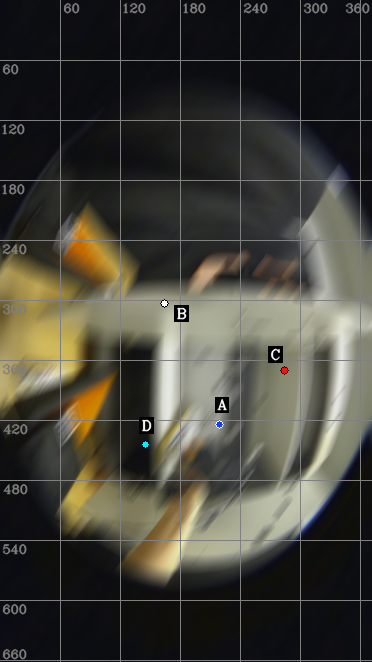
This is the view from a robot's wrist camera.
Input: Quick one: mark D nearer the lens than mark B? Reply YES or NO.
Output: NO
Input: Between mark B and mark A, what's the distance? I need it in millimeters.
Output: About 671 millimetres apart.
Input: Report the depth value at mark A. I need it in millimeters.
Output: 610 millimetres or so.
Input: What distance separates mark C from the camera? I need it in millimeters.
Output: About 535 millimetres from the camera.
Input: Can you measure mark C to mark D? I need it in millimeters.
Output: Close to 744 millimetres.
